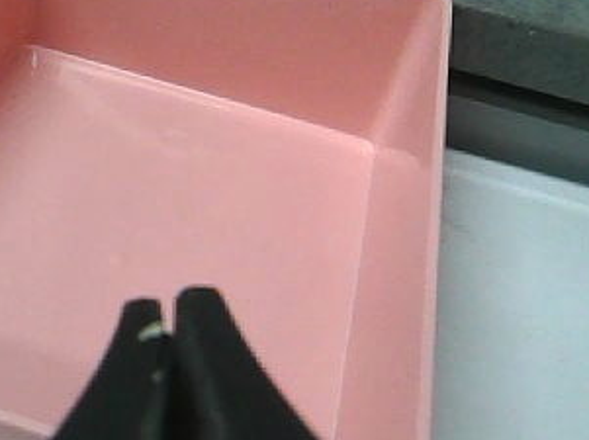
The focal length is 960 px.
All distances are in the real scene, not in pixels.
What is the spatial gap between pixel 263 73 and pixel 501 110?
13.6 cm

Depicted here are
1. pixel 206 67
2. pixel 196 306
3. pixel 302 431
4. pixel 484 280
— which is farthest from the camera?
pixel 206 67

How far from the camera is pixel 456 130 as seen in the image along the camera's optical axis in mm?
573

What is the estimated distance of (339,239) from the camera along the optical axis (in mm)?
489

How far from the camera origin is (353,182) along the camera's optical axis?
0.52 metres

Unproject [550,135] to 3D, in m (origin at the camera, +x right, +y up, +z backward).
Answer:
(0.142, 0.048, -0.565)

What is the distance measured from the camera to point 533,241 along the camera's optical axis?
53.2 centimetres

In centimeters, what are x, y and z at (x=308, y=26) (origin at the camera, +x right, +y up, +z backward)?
(0.8, 10.3, -51.4)

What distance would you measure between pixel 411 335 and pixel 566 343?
169 millimetres

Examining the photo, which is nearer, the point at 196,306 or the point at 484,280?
the point at 196,306

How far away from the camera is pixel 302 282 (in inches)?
18.16

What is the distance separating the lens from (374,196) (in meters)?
0.50

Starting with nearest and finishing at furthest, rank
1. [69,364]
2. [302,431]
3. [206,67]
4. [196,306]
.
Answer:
[302,431]
[196,306]
[69,364]
[206,67]

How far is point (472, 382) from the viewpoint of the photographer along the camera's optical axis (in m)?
0.45

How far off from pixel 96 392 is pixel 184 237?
37.4 cm

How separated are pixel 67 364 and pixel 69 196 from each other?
3.91 inches

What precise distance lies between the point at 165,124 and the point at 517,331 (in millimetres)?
205

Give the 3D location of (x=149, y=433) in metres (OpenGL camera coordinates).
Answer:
(-0.012, -0.018, -0.084)

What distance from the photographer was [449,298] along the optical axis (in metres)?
0.48

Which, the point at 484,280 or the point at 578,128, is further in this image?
the point at 578,128

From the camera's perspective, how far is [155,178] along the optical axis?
487 millimetres

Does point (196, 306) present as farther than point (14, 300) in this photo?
No

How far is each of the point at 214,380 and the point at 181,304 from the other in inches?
0.73
